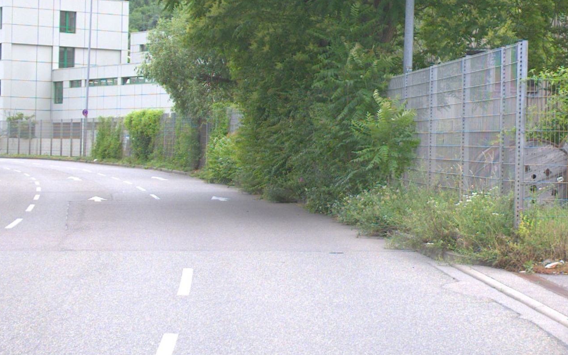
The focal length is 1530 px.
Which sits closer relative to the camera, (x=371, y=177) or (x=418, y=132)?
(x=418, y=132)

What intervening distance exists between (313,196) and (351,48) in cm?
354

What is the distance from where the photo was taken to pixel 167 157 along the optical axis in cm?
7599

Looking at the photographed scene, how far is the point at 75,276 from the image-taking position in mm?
17452

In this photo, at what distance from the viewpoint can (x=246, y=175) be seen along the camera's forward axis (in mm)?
47578

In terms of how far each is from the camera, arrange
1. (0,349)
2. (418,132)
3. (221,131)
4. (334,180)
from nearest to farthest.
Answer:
1. (0,349)
2. (418,132)
3. (334,180)
4. (221,131)

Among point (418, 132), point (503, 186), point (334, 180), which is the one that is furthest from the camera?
point (334, 180)

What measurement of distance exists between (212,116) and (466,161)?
38.9 meters

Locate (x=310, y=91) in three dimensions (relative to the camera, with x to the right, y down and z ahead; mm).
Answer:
(632, -2028, 36114)

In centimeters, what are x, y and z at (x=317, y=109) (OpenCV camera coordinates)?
(71, -141, 3205)

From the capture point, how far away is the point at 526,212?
59.1ft

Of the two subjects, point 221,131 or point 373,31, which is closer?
point 373,31

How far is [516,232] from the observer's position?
17.9 meters

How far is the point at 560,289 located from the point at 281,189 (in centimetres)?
2046

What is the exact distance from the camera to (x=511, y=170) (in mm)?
18746

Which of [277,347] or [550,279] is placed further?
[550,279]

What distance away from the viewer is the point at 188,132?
70679 mm

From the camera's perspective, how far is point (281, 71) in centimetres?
3713

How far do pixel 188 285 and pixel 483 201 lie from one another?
4572mm

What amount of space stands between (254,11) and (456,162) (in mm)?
8745

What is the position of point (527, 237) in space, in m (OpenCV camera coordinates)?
(2.85, 0.70, 17.82)

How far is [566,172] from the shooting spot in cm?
2116

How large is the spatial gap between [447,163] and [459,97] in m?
1.39
